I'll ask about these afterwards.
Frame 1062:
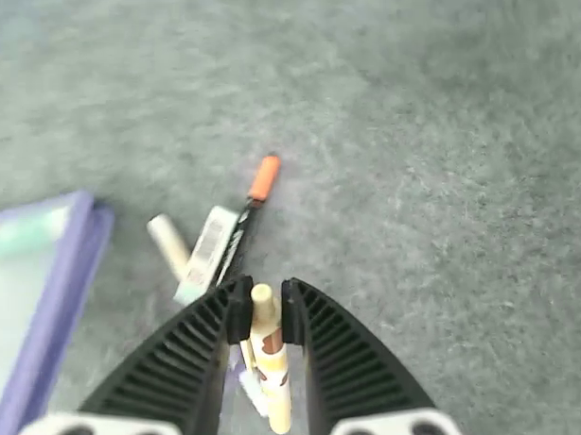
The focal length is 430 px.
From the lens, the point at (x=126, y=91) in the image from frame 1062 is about 28 cm away.
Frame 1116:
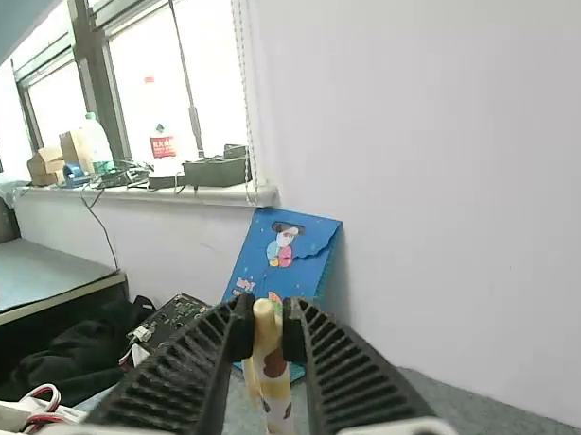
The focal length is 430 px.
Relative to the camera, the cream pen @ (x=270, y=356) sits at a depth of 13 cm.
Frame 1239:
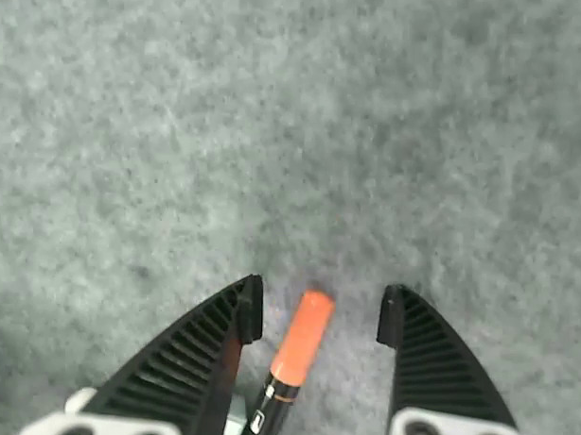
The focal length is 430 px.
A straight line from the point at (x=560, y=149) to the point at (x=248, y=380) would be 11 cm long.
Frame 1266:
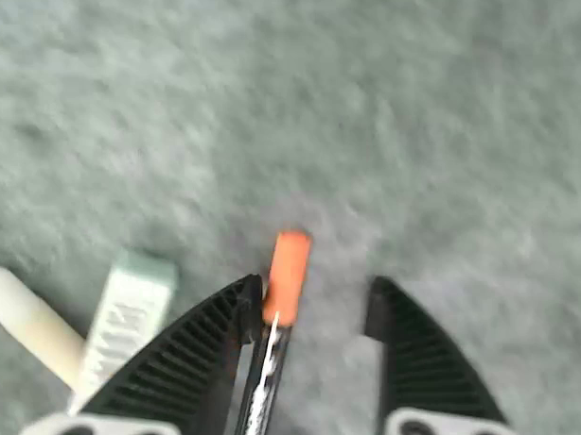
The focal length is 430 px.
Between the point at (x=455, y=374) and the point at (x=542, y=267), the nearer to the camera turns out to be the point at (x=455, y=374).
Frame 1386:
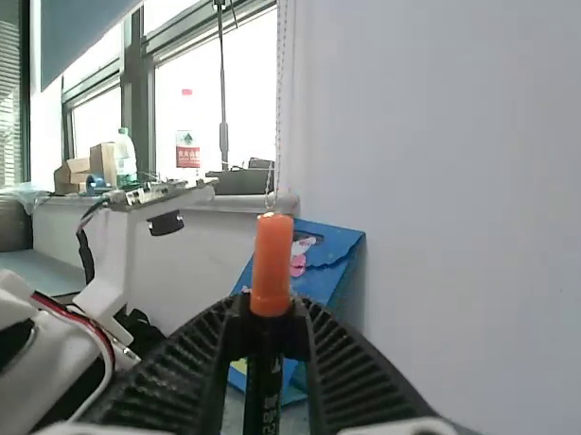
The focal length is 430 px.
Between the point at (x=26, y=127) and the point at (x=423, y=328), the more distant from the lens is the point at (x=26, y=127).
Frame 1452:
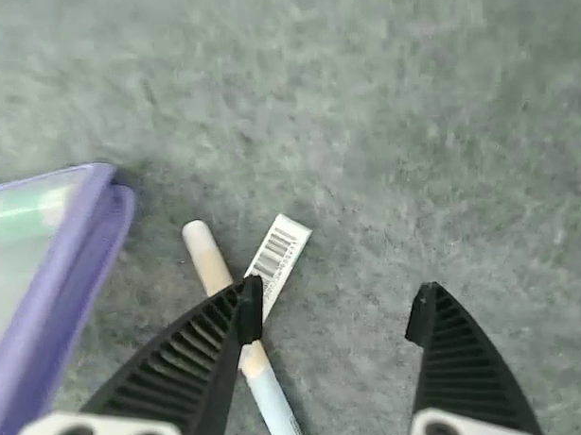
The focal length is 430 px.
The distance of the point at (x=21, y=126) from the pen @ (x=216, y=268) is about 13 cm.
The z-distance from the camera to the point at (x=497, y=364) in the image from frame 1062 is 25 cm.
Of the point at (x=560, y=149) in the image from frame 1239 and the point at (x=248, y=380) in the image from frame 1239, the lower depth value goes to the point at (x=560, y=149) in the image from frame 1239.
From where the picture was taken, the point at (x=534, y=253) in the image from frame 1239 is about 11 cm away.
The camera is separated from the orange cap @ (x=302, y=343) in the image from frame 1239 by 12 cm.
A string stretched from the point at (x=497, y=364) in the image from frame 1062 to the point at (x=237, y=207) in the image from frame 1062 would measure 18 cm.
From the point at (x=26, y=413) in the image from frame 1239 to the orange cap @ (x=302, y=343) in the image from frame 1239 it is 10 cm.
